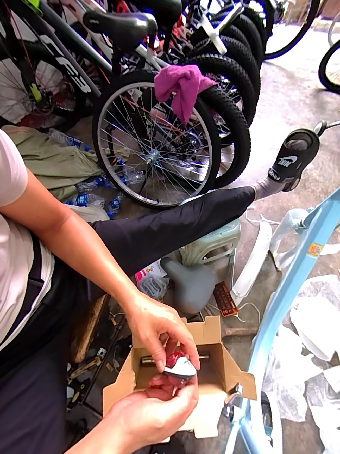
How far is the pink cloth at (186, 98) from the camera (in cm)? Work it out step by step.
Edge pixels: (155, 75), (193, 108)
True span ≈ 16.5 cm
Apparent span = √((193 − 155)² + (108 − 75)²) = 50 px
Focal length ≈ 180 px
Distance = focal length × true span ÷ apparent span = 180 × 16.5 ÷ 50 = 59.4 cm
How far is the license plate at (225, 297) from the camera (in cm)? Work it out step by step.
Edge pixels: (216, 284), (231, 315)
True span ≈ 14.7 cm
Apparent span = √((231 − 216)² + (315 − 284)²) = 34 px
Distance = focal length × true span ÷ apparent span = 180 × 14.7 ÷ 34 = 77.8 cm
